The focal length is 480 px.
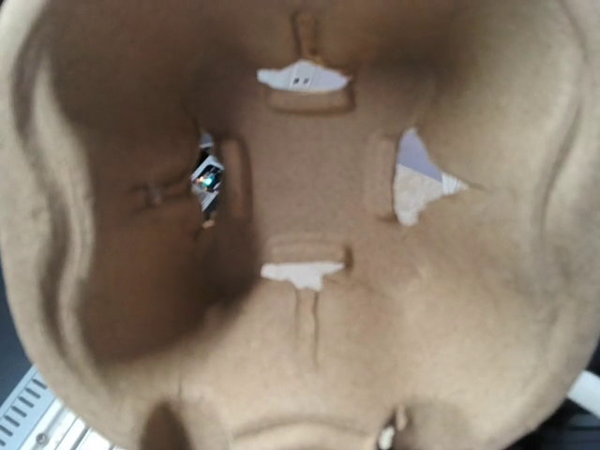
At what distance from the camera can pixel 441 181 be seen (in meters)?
0.723

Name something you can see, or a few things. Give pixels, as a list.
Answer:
- carrier (309,281)

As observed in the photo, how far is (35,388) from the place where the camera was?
41.1cm

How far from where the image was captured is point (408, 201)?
68.0cm

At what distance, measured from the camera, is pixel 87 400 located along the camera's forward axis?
80 mm

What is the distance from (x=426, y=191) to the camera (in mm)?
701
